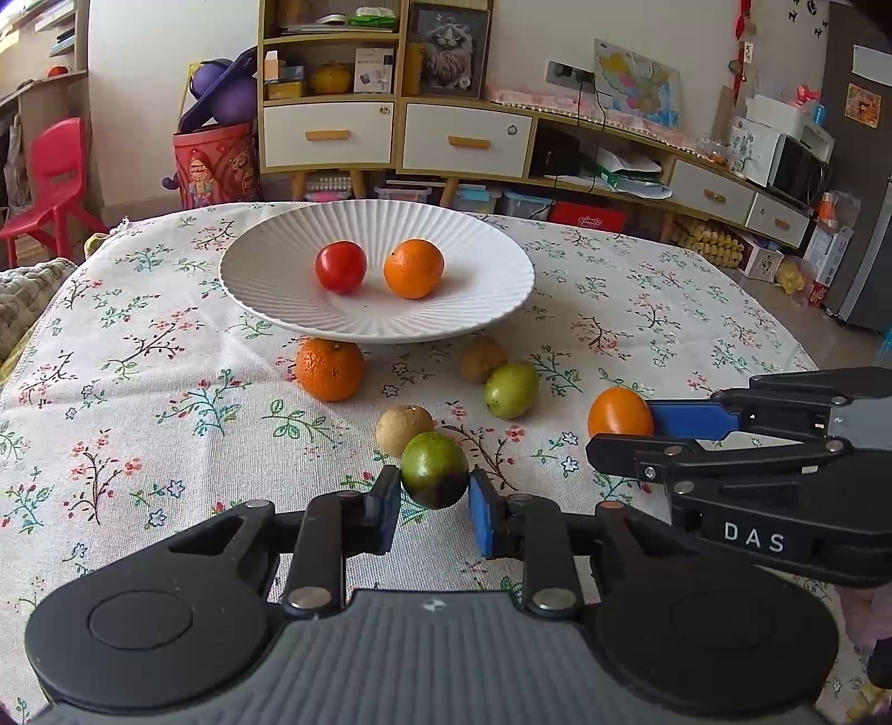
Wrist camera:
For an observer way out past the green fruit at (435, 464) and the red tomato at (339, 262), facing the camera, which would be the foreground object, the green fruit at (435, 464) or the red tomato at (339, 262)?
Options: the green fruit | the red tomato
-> the red tomato
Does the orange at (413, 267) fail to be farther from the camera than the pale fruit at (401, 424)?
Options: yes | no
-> no
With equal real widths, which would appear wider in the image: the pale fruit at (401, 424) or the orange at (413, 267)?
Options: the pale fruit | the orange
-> the pale fruit
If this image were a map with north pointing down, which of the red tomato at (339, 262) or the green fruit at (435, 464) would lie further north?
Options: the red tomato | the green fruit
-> the green fruit
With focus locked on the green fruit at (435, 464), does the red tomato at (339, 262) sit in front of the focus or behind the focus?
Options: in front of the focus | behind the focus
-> behind the focus
